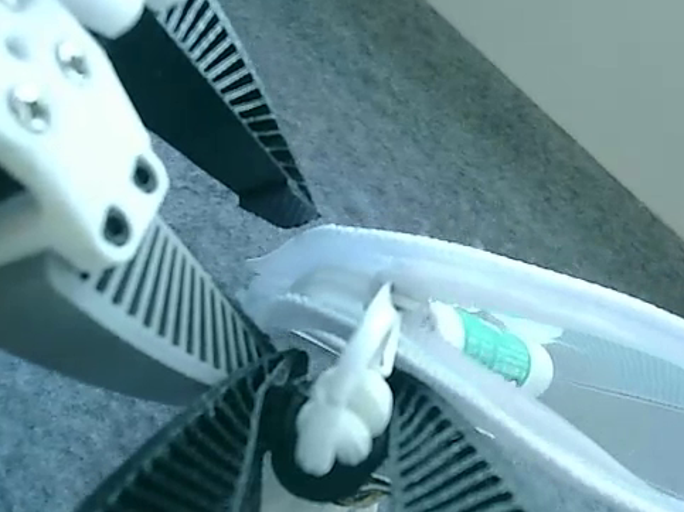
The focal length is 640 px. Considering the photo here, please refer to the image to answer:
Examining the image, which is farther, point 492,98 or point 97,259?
point 492,98

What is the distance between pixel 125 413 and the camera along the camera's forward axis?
0.257m

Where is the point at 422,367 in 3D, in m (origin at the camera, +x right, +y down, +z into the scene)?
(0.014, 0.020, 0.114)

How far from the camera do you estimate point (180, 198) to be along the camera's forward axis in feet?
1.026

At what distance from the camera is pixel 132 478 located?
0.086 m

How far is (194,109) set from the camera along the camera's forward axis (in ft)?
0.403

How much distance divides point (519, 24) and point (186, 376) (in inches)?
20.27

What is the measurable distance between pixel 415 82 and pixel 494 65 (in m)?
0.104

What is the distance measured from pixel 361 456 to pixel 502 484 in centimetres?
2.6

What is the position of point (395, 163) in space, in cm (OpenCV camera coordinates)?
(3.4, -5.9, 40.5)

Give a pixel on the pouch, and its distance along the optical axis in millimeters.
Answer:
[601, 309], 116 millimeters

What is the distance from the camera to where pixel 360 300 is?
4.77 inches

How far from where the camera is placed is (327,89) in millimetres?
408

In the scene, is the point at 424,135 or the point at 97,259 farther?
the point at 424,135

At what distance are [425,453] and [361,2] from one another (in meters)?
0.438

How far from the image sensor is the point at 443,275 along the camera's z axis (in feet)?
0.378

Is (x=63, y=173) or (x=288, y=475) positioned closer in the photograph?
(x=63, y=173)

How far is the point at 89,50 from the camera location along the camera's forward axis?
0.086m
